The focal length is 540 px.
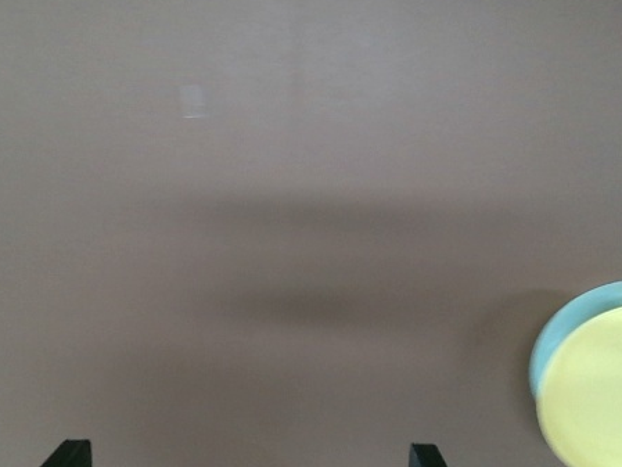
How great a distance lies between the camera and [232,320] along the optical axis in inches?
22.02

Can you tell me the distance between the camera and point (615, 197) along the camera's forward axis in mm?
526

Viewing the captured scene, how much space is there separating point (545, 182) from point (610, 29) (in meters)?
0.143

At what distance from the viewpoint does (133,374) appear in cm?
57.4

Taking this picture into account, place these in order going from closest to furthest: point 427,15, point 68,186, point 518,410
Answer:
point 427,15, point 68,186, point 518,410

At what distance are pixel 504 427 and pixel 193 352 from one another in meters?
0.345

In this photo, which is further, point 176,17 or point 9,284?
point 9,284

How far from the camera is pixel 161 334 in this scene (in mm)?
564

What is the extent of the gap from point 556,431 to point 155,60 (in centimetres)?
53.8

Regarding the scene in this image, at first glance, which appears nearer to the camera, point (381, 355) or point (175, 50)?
point (175, 50)

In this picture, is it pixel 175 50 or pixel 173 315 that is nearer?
pixel 175 50

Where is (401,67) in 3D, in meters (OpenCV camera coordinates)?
(0.083, -0.153, 0.505)

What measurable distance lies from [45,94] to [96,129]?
0.196 feet

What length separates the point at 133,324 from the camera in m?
0.563

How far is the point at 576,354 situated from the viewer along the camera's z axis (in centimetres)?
53.3

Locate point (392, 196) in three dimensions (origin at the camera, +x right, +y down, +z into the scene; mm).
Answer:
(79, -36, 529)

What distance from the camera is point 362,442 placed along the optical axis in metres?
0.585

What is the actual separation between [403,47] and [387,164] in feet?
0.350

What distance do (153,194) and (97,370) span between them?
0.686ft

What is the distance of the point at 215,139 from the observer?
1.709ft

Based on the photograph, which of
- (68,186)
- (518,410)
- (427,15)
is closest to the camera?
(427,15)

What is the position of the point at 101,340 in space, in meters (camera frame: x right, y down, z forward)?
(-0.227, 0.116, 0.567)

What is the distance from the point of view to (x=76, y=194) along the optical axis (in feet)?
1.755
